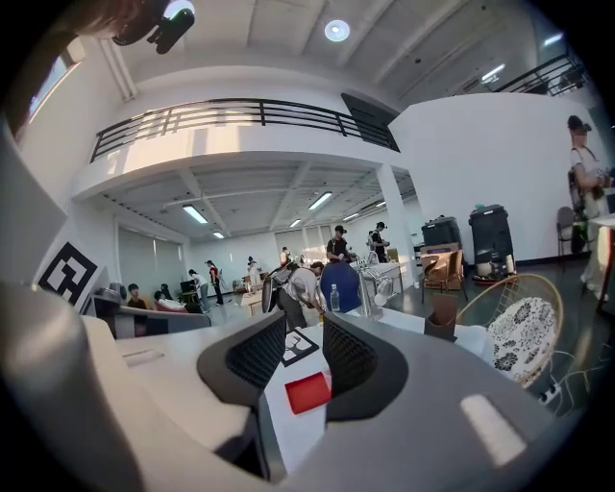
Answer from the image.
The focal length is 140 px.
The estimated depth of the surface at 203,172 from the camera is 190 centimetres.
The estimated depth of the surface at 337,126 from the camera is 230 centimetres.
The estimated depth of the surface at 404,279 from the camera is 230 centimetres.
The estimated depth of the surface at 374,201 from the camera is 471 centimetres.
The estimated depth of the surface at 254,193 from the camera is 312 centimetres.
